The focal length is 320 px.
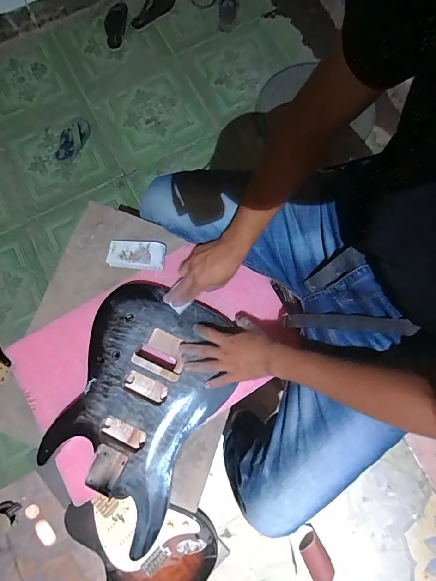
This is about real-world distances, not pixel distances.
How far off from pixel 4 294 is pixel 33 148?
0.569 m

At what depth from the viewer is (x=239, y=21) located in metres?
1.294

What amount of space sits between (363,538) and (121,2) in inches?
83.91

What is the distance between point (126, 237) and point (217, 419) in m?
0.429

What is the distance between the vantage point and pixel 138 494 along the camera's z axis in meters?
0.544

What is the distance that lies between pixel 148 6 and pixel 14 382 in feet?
4.959

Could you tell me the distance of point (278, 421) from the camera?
53.3 cm

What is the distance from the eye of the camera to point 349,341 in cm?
49.0

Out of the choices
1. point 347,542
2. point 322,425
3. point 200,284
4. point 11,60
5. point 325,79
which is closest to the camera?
point 322,425

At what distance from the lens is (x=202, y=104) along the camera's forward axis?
1.218 meters

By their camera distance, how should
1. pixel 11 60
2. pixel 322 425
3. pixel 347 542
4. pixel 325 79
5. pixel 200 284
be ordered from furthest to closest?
pixel 11 60 → pixel 325 79 → pixel 347 542 → pixel 200 284 → pixel 322 425

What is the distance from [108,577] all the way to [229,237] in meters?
1.024

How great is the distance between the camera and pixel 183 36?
1.248m

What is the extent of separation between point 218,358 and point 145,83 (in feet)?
3.853

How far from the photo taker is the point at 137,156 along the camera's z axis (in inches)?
46.98

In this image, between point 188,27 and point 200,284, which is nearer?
point 200,284

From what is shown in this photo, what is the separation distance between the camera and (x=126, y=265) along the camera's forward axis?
65.8cm

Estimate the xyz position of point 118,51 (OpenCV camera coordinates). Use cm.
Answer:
(-40.6, -96.8, 128.0)

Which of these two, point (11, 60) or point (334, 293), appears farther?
point (11, 60)

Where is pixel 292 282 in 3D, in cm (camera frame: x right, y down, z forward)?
(13.1, -1.3, 55.4)

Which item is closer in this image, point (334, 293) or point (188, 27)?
point (334, 293)

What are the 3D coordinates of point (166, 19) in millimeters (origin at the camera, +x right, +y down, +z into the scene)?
(-206, -1083, 1259)

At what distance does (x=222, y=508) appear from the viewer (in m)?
0.954
